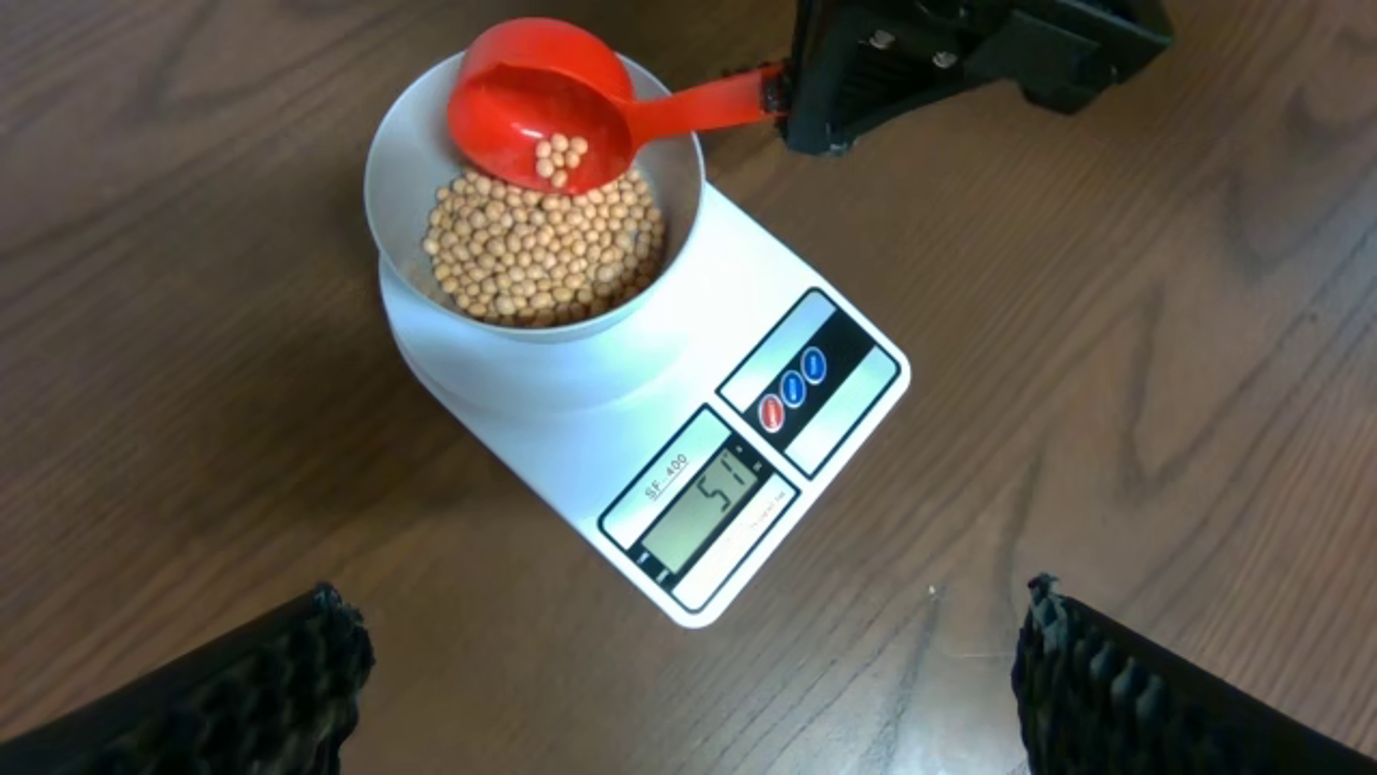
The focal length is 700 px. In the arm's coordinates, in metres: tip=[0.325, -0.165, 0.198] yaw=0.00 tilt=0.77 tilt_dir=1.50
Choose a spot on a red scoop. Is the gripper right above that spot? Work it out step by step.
Red scoop: at (538, 108)
Where the gripper would land: (657, 618)
Error right in the image ≈ -0.047 m
Error up in the image ≈ 0.169 m
Image right, in the arm's axes = (cos(yaw), sin(yaw)) = (cos(0.00), sin(0.00)) = (1.000, 0.000)
Image up, in the arm's axes = (-sin(yaw), cos(yaw)) = (0.000, 1.000)
Move = error right × image right + error up × image up = -0.047 × (1.000, 0.000) + 0.169 × (0.000, 1.000) = (-0.047, 0.169) m
Goal = tip + move = (0.325, -0.165) + (-0.047, 0.169) = (0.278, 0.004) m
Length of the move = √((-0.047)² + 0.169²) = 0.175 m
Lined up (within 0.02 m)? 0.175 ≥ 0.02, so no
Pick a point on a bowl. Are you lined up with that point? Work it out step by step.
Bowl: at (538, 263)
Where the gripper would land: (657, 618)
Error right in the image ≈ -0.050 m
Error up in the image ≈ 0.132 m
Image right, in the arm's axes = (cos(yaw), sin(yaw)) = (cos(0.00), sin(0.00)) = (1.000, 0.000)
Image up, in the arm's axes = (-sin(yaw), cos(yaw)) = (0.000, 1.000)
Move = error right × image right + error up × image up = -0.050 × (1.000, 0.000) + 0.132 × (0.000, 1.000) = (-0.050, 0.132) m
Goal = tip + move = (0.325, -0.165) + (-0.050, 0.132) = (0.275, -0.033) m
Length of the move = √((-0.050)² + 0.132²) = 0.141 m
Lined up (within 0.02 m)? 0.141 ≥ 0.02, so no
